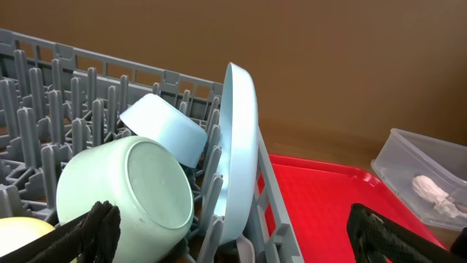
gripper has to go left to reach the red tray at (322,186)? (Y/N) N
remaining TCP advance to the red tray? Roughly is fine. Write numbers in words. Twenty-eight centimetres
